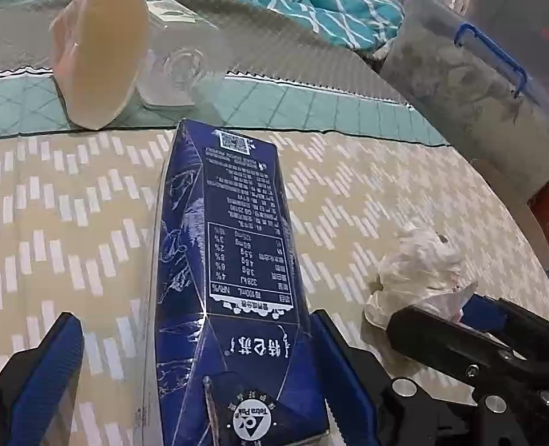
From the look of it, point x=250, y=408 is 2.8 inches from the camera.
Point x=48, y=233 and point x=279, y=25 differ in depth, and the closer of them is point x=48, y=233.
When point x=138, y=271 and point x=234, y=340 are compared by camera distance, the farther is point x=138, y=271.
The real-world distance between point x=48, y=233 and point x=279, y=25 is approximately 18.4 inches.
Of point x=30, y=73 and point x=418, y=319, the one with the larger depth is point x=30, y=73.
The Euclidean distance from point x=418, y=319 to point x=138, y=271 measures 4.5 inches.
The distance separating point x=250, y=408 and point x=30, y=73 is roughly 10.2 inches.
